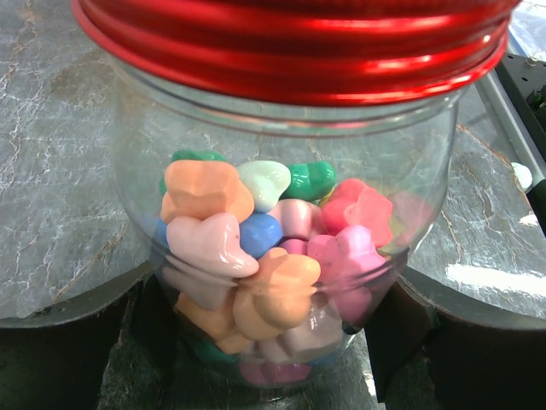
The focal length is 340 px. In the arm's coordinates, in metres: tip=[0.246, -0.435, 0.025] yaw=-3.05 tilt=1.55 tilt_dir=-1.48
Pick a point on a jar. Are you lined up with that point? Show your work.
Jar: at (281, 187)
Where the gripper would land if lowered straight down: (269, 263)
Gap right in the image ~ -0.007 m (measured parallel to the ground, though from here the point appears right of the landing spot)
Gap up in the image ~ -0.018 m (measured parallel to the ground, though from here the point appears above the landing spot)
Image right, in the arm's axes = (cos(yaw), sin(yaw)) = (cos(-3.05), sin(-3.05)) = (-0.996, -0.091)
Image up, in the arm's axes = (-sin(yaw), cos(yaw)) = (0.091, -0.996)
Move = gap right * image right + gap up * image up = -0.007 * (-0.996, -0.091) + (-0.018) * (0.091, -0.996) = (0.005, 0.019) m
New position = tip + move = (0.246, -0.435) + (0.005, 0.019) = (0.251, -0.416) m
Length of the move = sqrt(0.005**2 + 0.019**2) = 0.01965 m
Lined up (within 0.02 m)? 0.01965 < 0.02, so yes
